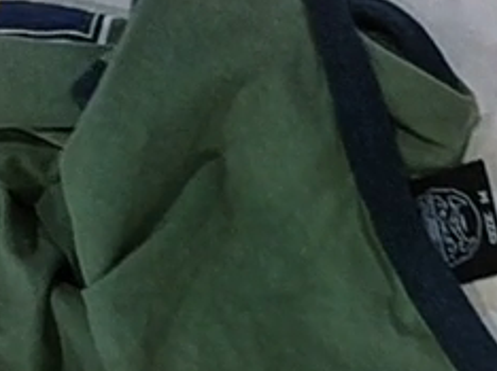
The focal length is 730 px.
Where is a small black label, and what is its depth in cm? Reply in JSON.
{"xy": [459, 221], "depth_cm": 23.7}
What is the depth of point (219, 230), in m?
0.219
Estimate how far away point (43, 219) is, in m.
0.246
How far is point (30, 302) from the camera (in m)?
0.232
